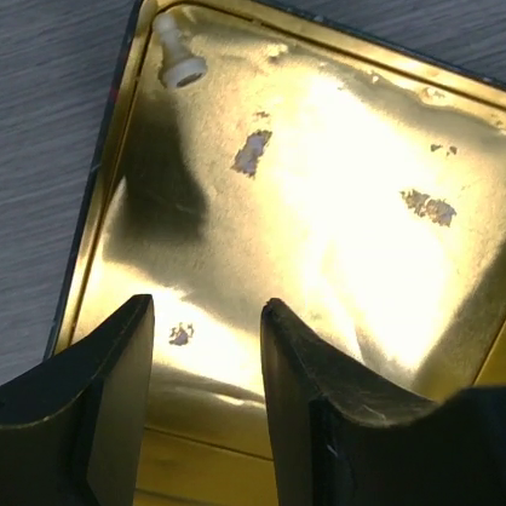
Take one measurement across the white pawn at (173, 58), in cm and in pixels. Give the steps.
Actual size ≈ 2.4 cm
Opposite edges: (152, 27), (191, 83)
Size in the image = sqrt((191 - 152)^2 + (83 - 27)^2) = 68 px
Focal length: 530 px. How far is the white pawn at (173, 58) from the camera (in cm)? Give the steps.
Distance from the camera = focal length * actual size / size in the image = 530 * 2.4 / 68 = 18.7 cm
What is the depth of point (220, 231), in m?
0.203
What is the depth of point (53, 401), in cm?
7.5
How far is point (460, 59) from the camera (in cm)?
19.1
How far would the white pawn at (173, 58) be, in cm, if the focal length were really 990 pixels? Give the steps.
Distance from the camera = focal length * actual size / size in the image = 990 * 2.4 / 68 = 34.9 cm
